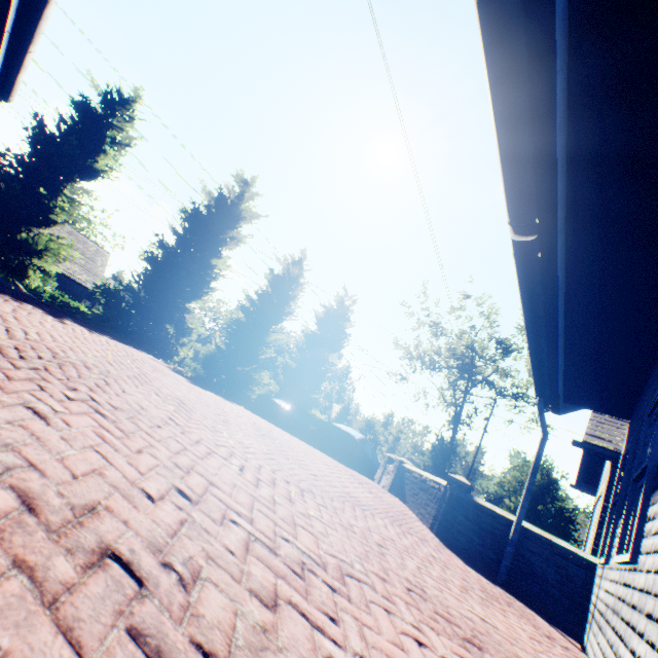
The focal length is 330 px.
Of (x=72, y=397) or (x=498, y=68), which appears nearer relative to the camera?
(x=498, y=68)

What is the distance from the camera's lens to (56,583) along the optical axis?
104cm

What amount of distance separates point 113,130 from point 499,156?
1534cm

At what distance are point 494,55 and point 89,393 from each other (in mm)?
4248

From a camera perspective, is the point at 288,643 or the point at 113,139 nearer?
the point at 288,643

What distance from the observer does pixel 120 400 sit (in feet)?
11.5

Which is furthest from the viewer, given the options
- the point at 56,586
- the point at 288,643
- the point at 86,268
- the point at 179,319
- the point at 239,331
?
the point at 86,268

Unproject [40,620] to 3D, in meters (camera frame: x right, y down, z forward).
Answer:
(-0.79, 0.80, 0.90)

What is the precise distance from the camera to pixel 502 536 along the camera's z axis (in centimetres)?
575

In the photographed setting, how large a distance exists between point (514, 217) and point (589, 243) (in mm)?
865

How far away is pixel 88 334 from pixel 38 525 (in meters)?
6.69

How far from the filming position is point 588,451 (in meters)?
7.74

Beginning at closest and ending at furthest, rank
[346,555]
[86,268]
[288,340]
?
[346,555] < [86,268] < [288,340]

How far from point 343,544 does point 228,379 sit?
1626 centimetres

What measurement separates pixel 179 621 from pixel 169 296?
50.6ft

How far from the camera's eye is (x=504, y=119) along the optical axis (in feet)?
7.81

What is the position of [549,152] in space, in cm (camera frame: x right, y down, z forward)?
(163, -130, 243)

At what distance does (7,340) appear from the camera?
3355mm

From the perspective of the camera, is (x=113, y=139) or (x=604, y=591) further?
(x=113, y=139)

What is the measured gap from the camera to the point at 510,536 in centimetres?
553

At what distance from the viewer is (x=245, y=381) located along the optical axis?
18.1 meters

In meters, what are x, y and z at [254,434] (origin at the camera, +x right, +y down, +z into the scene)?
(-1.33, 1.88, 5.86)

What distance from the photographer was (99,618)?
1003 millimetres
